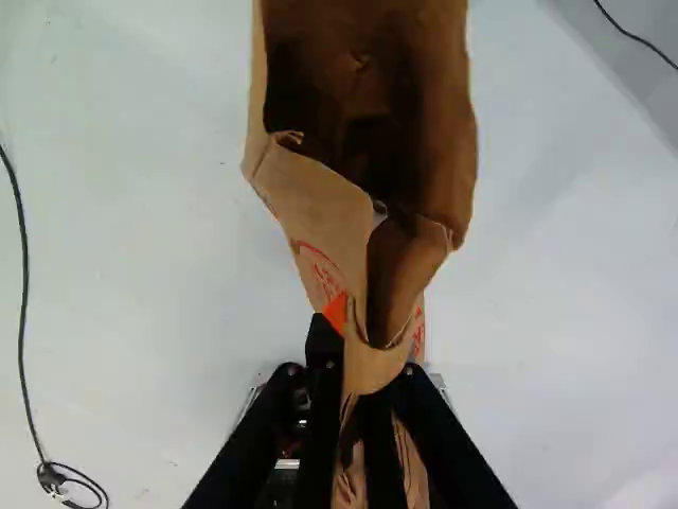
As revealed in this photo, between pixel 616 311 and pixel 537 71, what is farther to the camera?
pixel 616 311

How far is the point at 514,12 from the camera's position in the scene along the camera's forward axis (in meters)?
0.503

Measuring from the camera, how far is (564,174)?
60.9cm

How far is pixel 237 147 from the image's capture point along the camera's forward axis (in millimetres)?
602

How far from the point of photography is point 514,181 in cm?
61.8

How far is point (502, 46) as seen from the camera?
1.723ft

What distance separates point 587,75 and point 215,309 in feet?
3.612

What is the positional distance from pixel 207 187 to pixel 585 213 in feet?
3.182

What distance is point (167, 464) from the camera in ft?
3.173

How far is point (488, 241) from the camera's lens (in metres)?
0.669

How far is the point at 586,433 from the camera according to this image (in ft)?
2.896

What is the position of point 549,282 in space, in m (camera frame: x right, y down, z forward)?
(0.565, 0.048, 0.705)

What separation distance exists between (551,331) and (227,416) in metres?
1.101

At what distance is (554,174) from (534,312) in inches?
15.11

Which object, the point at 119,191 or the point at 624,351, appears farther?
the point at 624,351

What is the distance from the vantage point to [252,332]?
77.3 centimetres

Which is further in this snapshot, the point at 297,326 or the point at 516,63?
the point at 297,326

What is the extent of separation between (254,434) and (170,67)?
772mm

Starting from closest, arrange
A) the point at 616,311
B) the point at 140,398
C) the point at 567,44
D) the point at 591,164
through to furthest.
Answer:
the point at 567,44, the point at 591,164, the point at 616,311, the point at 140,398

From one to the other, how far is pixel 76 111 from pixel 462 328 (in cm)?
115.8

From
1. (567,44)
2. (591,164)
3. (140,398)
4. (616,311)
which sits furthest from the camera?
(140,398)

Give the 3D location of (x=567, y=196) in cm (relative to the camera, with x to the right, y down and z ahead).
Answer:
(55.2, -17.3, 62.7)

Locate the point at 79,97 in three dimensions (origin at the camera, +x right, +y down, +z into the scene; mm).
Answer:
(-639, -401, 569)
